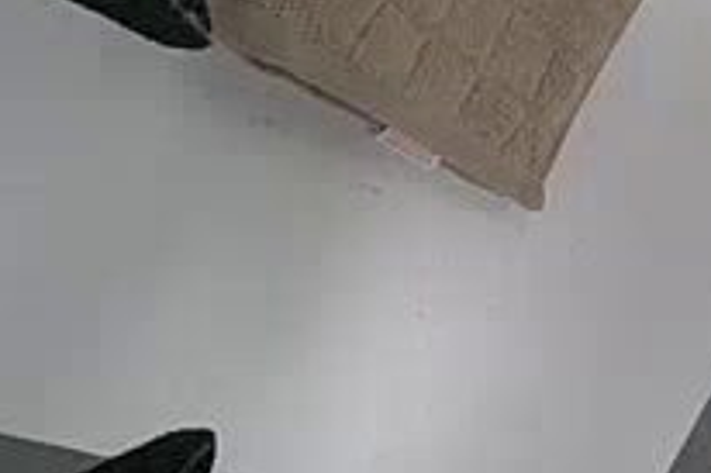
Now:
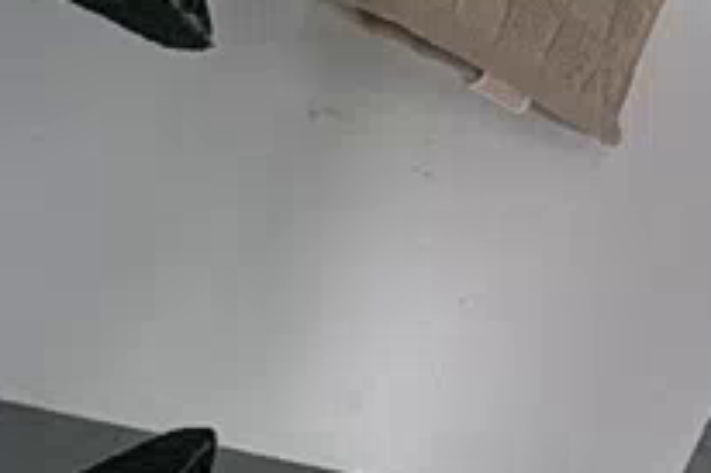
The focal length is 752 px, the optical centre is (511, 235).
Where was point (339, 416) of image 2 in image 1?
[277, 437]
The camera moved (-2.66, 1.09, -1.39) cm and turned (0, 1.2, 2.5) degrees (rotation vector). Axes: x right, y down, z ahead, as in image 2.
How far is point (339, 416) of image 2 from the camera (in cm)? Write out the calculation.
Match in image 1: (277, 437)
Lens distortion: small
Without the rotation = (277, 437) rotated by (0, -1.2, -2.5) degrees = (269, 449)
Shift in x = 269 - 339 = -70 px
Pixels from centre = 269 - 511 = -242 px
Depth = (focal length × move right - pixels from centre × move ahead) / shift = (752 × (-2.66) - (-242) × (-1.39)) / (-70) = (-2000.32 - 336.38) / (-70) = -2336.7 / (-70) = 33.4 cm
